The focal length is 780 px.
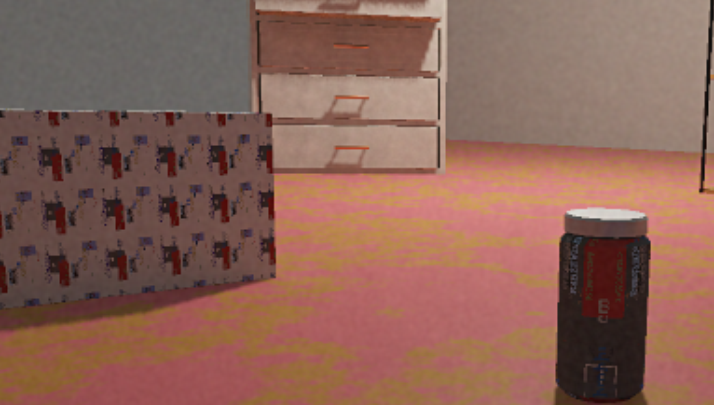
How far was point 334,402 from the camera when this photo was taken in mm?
588

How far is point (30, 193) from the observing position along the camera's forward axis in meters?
0.891

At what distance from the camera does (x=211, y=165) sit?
966 mm

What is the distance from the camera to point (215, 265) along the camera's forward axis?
0.981m

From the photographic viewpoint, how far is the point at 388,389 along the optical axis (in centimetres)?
60.9

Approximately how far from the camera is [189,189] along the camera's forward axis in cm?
95.8

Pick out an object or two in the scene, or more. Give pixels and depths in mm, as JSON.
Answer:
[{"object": "jar", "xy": [603, 305], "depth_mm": 543}, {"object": "box", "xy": [125, 202], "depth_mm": 931}]

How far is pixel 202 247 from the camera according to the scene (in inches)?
38.25

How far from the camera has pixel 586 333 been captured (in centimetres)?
55.1
